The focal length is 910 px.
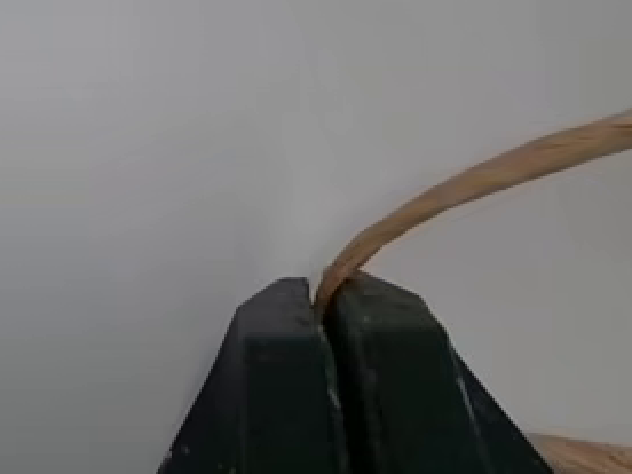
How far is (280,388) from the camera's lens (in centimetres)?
7.2

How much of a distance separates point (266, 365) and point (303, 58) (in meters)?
0.047

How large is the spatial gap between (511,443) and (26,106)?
0.060 m

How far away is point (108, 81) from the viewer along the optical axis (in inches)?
3.88

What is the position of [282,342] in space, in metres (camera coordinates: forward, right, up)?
(0.077, -0.003, -0.009)

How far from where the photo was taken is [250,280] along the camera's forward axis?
0.331 ft

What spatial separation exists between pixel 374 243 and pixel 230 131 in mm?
21

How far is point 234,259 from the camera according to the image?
10.1cm

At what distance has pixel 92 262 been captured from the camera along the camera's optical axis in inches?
3.75

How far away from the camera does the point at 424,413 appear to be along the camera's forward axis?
0.070m

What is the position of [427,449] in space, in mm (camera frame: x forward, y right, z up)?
(67, 8, -16)

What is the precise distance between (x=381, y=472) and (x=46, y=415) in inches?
1.61

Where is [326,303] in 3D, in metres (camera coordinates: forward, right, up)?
(0.098, 0.001, -0.007)

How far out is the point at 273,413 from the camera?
0.228 feet

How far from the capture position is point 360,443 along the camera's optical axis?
0.070 meters

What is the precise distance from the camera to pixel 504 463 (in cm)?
6.9

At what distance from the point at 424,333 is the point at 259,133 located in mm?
37
